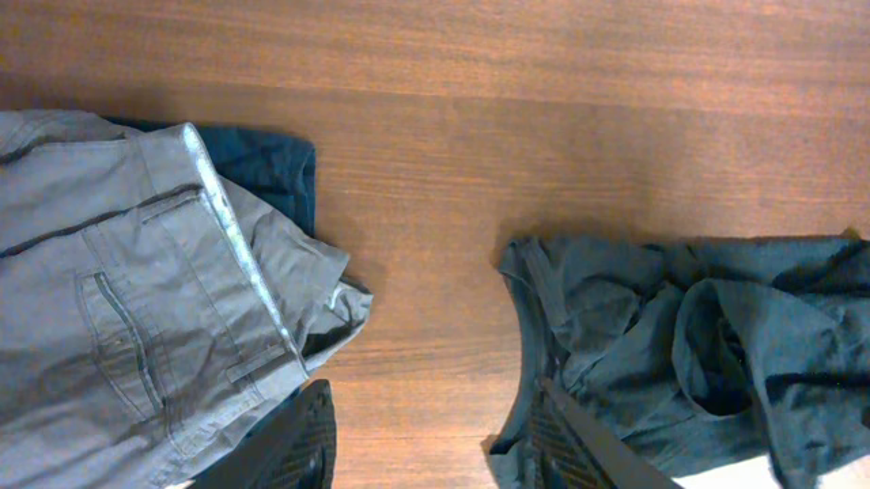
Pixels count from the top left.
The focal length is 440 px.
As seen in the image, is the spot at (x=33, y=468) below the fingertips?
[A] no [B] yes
[B]
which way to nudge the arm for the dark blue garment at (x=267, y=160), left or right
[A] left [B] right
[A]
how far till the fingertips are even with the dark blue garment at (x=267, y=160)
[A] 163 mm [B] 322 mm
[B]
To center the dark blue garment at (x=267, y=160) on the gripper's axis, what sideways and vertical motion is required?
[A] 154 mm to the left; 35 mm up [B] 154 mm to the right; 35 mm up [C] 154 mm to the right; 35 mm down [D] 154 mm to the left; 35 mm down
[D]
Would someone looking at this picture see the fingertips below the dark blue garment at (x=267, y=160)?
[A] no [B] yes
[B]
